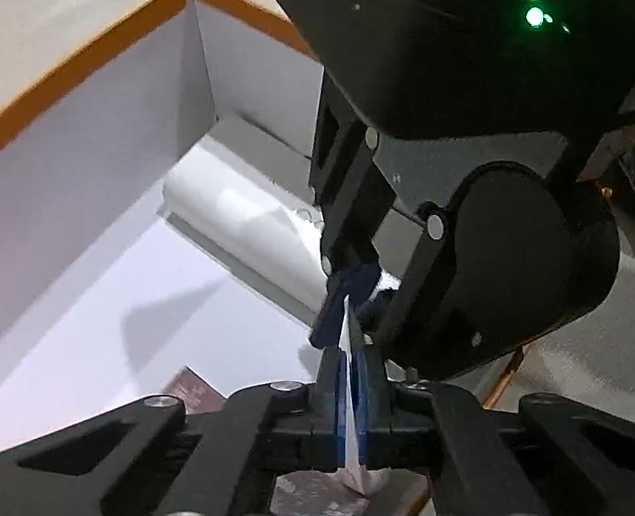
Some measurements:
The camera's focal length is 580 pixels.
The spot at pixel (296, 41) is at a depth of 23.8 cm.
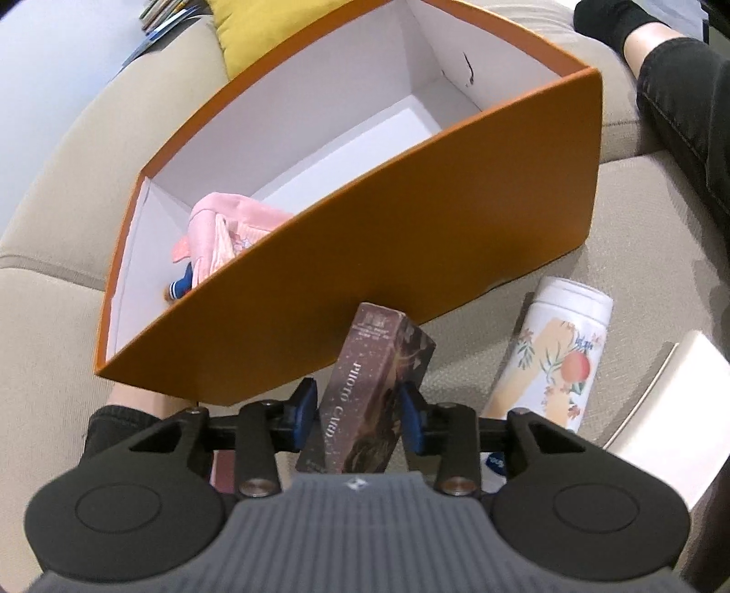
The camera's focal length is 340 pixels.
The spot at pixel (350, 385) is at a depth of 12.7 cm.
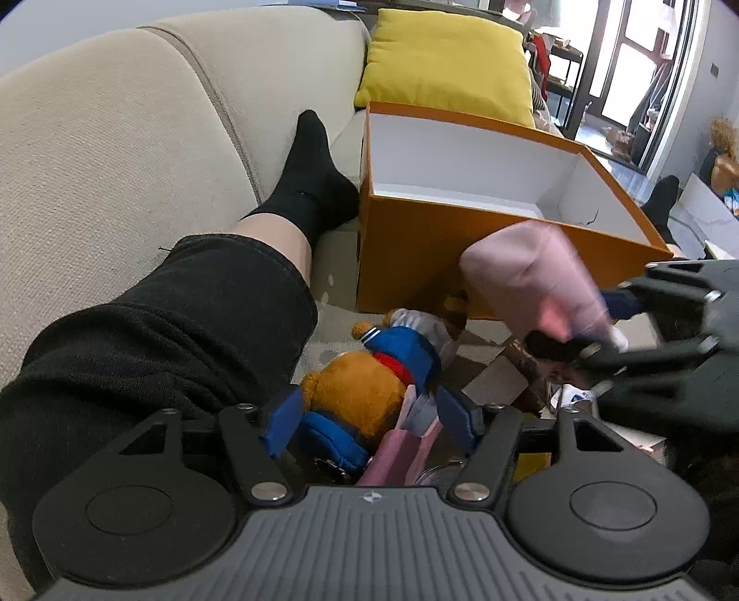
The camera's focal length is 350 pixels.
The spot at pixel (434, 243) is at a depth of 24.1 cm.
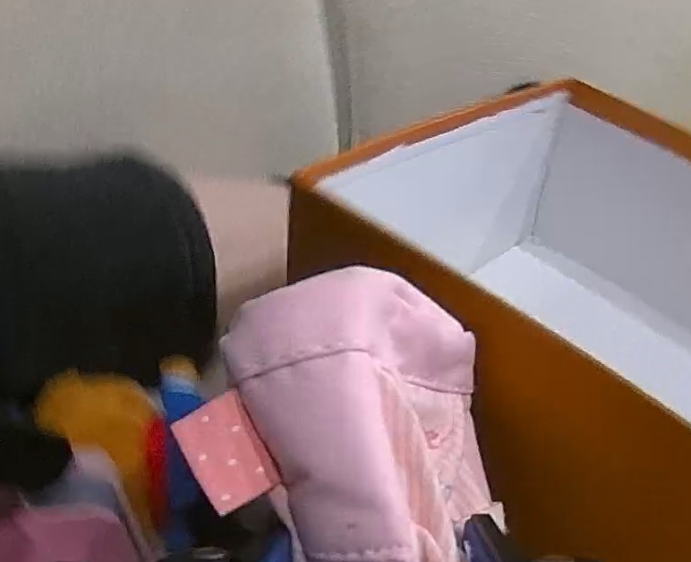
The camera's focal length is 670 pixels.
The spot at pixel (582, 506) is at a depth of 18.7 cm.
